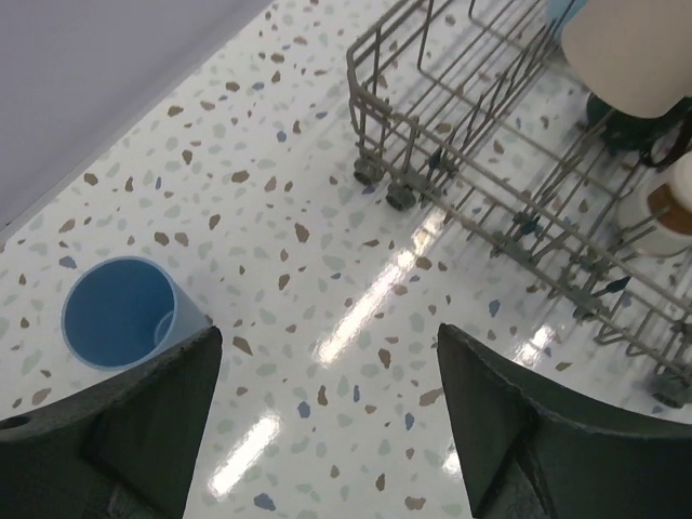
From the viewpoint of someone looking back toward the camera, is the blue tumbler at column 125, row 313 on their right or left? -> Right.
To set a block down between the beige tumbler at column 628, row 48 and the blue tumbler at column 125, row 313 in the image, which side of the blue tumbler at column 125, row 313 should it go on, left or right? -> Right.
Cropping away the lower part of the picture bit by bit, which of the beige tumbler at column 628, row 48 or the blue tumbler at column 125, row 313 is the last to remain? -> The beige tumbler.
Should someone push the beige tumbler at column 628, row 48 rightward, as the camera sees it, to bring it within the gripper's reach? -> No.
